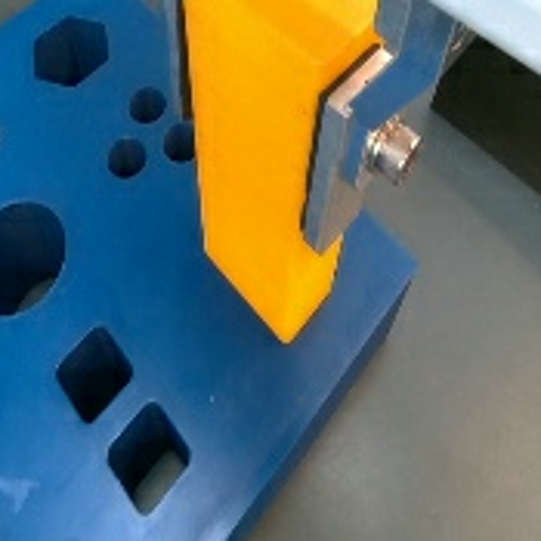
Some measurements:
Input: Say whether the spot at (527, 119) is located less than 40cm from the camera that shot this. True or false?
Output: True
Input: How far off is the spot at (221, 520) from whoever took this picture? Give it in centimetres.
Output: About 16.2cm
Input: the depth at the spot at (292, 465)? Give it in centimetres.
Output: About 20.2cm
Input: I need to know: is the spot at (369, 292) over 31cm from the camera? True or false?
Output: False
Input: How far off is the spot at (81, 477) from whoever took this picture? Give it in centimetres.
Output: About 16.4cm
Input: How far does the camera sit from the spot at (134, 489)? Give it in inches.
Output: About 8.2in
